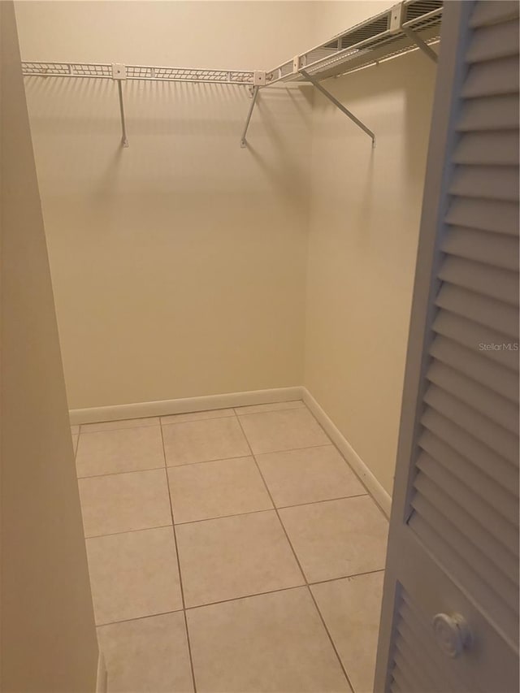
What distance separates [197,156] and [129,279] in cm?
68

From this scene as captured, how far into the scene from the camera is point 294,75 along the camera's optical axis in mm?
2039

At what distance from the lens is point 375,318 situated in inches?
81.6

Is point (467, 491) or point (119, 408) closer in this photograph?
point (467, 491)

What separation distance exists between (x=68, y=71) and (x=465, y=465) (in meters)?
2.29

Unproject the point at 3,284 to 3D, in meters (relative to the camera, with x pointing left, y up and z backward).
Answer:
(0.37, 0.09, -0.75)

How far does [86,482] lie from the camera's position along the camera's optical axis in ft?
7.55

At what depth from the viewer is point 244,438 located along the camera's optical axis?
2650 mm

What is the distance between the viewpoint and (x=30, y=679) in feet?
2.54

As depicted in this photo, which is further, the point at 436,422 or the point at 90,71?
the point at 90,71

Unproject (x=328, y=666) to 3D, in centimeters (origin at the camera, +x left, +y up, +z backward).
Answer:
(-20, -91, -149)

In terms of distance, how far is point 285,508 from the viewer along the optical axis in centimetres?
213

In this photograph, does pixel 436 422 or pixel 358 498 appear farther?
pixel 358 498

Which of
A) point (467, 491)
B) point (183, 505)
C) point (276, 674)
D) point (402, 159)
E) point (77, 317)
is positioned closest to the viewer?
point (467, 491)

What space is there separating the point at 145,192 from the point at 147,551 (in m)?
1.59

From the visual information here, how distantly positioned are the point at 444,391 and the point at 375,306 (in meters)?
1.42

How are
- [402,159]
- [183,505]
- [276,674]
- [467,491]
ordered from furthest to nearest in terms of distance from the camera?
[183,505]
[402,159]
[276,674]
[467,491]

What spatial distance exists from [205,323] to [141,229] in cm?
58

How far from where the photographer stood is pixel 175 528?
2.02m

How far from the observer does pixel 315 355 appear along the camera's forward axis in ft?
9.17

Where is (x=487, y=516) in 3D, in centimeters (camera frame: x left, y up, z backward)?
(-27, -20, -62)

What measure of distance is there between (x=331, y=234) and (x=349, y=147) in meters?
0.41

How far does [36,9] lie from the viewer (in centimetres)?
216
